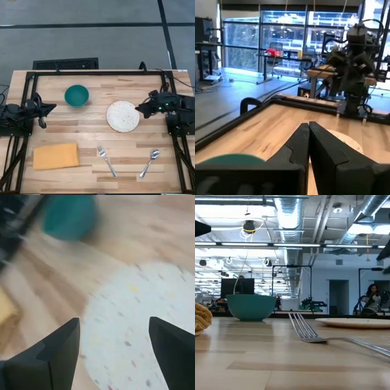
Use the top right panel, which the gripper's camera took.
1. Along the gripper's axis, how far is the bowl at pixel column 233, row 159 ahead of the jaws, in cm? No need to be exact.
17
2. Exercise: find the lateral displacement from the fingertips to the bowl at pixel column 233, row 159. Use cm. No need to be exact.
left 12
